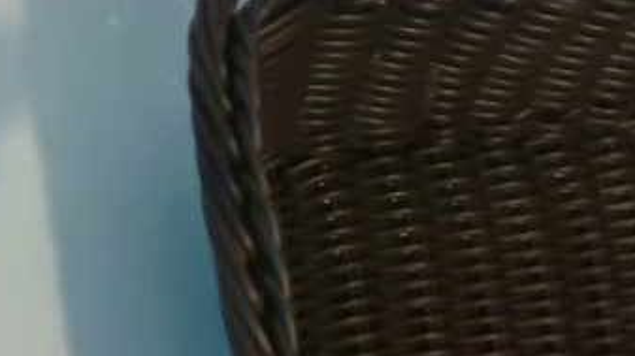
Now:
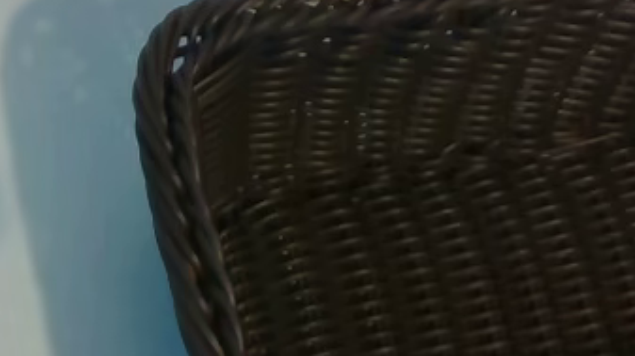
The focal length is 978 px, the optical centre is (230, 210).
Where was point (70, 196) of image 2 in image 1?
[95, 137]
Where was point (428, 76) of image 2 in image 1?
[517, 34]
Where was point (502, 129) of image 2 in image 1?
[584, 96]
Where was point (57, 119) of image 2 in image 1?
[85, 47]
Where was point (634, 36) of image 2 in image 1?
out of view
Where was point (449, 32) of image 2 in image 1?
out of view
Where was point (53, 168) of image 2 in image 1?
[78, 104]
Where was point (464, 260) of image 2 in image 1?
[526, 241]
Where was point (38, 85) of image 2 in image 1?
[66, 6]
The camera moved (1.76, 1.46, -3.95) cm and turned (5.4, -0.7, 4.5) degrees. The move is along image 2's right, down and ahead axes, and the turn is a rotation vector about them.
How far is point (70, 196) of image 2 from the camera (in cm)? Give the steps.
Same point in image 1: (95, 137)
Lens distortion: small
Without the rotation = (95, 137) rotated by (-5.4, 0.7, -4.5) degrees = (106, 240)
Shift in y = 240 − 196 = 44 px
Pixels from centre = 240 − 210 = 30 px
Depth = (focal length × move down − pixels from centre × move ahead) ÷ shift = (978 × 1.46 − 30 × (-3.95)) ÷ 44 = (1427.88 − (-118.5)) ÷ 44 = 1546.38 ÷ 44 = 35.1 cm
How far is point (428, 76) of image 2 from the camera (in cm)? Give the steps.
Same point in image 1: (517, 34)
Lens distortion: small
Without the rotation = (517, 34) rotated by (-5.4, 0.7, -4.5) degrees = (515, 105)
Shift in x = 515 − 428 = 87 px
Pixels from centre = 515 − 230 = 285 px
Depth = (focal length × move right − pixels from centre × move ahead) ÷ shift = (978 × 1.76 − 285 × (-3.95)) ÷ 87 = (1721.28 − (-1125.75)) ÷ 87 = 2847.03 ÷ 87 = 32.7 cm
